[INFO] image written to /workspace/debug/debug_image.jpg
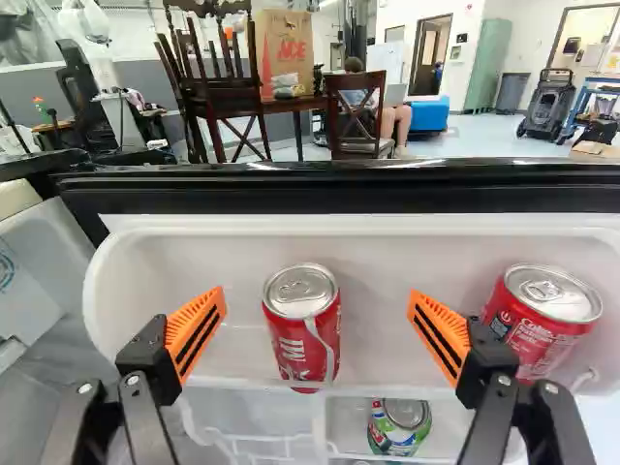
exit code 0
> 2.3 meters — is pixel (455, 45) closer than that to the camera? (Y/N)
N
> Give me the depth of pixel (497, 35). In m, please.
approx. 4.75 meters
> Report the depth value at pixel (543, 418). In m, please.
approx. 0.09 meters
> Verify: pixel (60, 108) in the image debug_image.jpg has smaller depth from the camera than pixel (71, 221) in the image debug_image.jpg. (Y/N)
N
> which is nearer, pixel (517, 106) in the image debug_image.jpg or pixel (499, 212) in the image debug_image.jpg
pixel (499, 212) in the image debug_image.jpg
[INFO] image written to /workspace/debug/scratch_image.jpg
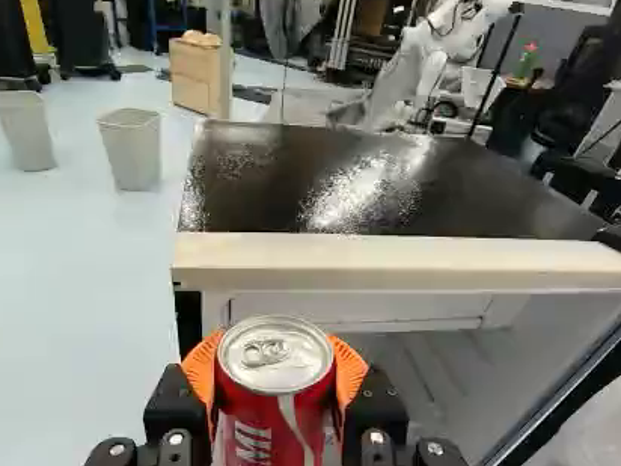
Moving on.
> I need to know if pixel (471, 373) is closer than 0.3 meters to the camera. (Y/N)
N
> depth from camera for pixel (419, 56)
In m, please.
approx. 2.64 meters
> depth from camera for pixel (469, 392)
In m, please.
approx. 0.57 meters
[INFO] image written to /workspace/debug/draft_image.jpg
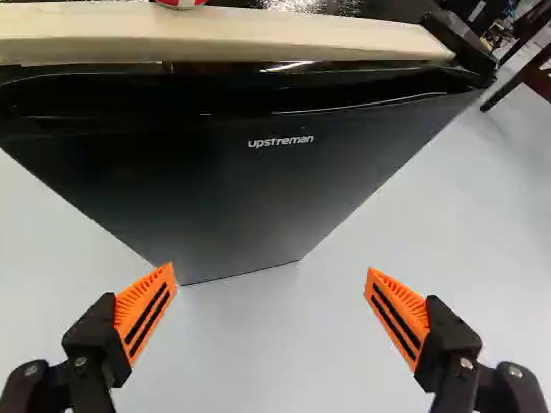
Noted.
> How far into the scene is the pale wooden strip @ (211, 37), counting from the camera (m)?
approx. 0.22 meters
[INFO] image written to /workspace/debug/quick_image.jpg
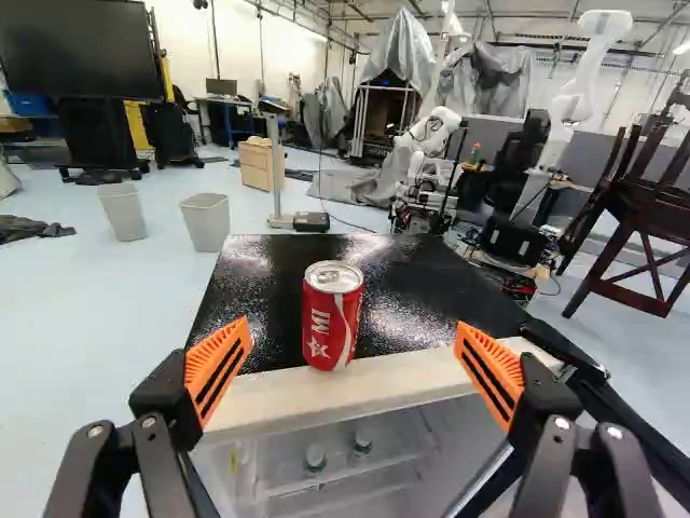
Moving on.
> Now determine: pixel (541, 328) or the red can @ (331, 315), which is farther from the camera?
pixel (541, 328)
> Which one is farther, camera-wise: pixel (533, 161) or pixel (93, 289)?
pixel (533, 161)
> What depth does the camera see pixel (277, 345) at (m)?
approx. 0.30 meters
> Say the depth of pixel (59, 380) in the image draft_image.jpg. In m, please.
approx. 0.10 meters
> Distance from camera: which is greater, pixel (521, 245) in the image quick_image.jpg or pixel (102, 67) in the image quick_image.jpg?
pixel (102, 67) in the image quick_image.jpg
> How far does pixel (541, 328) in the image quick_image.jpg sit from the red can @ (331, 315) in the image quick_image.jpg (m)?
approx. 0.30 meters
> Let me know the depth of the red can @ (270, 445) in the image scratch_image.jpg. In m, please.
approx. 0.15 meters
